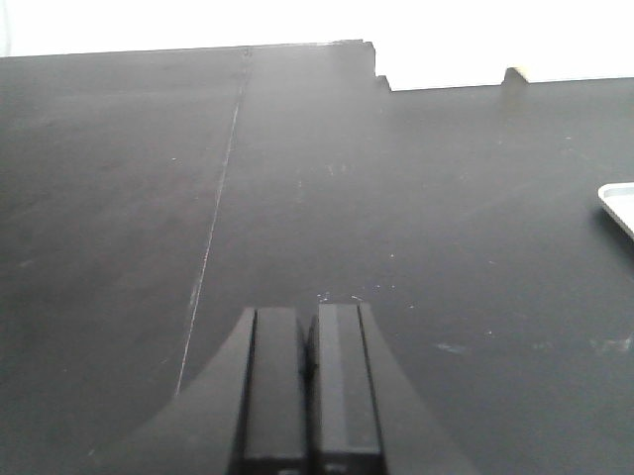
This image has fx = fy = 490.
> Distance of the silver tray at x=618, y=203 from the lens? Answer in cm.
36.5 cm
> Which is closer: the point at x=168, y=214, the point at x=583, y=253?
the point at x=583, y=253
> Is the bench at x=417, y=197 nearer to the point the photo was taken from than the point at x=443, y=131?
yes
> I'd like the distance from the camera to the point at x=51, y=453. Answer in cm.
23.3 cm
